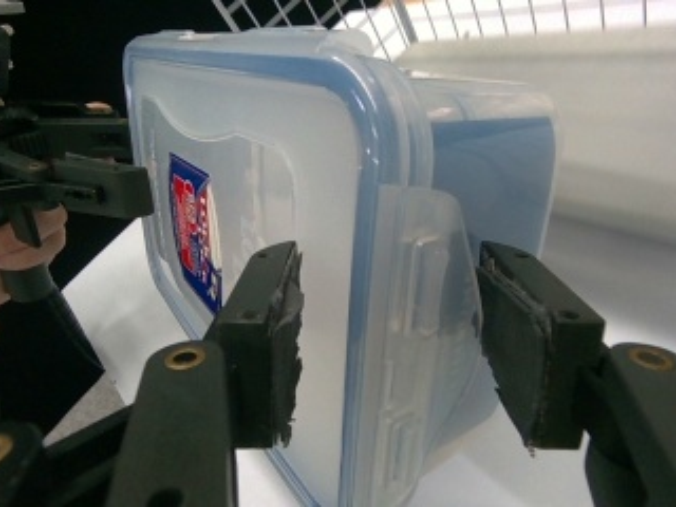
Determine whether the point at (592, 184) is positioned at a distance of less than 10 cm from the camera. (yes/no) No.
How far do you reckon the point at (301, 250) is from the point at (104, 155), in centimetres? 19.2
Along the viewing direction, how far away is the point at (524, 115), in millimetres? 114
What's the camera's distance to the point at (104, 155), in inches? 10.6
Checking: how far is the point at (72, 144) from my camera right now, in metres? 0.261
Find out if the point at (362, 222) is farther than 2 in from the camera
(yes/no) Yes.
